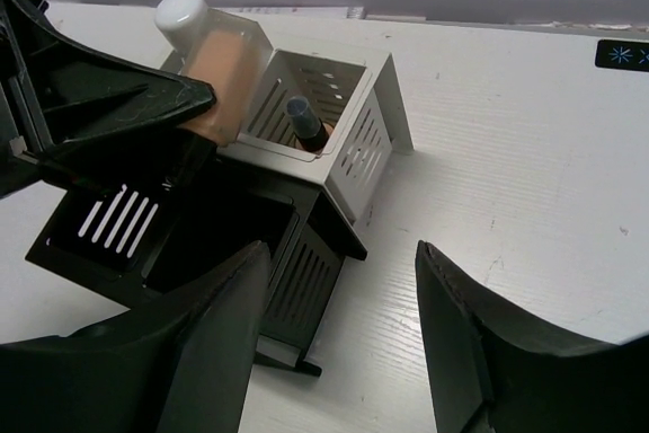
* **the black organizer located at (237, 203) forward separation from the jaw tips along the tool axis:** 11.1 cm
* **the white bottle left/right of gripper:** Left
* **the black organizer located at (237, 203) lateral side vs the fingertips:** Left
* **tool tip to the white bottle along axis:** 19.0 cm
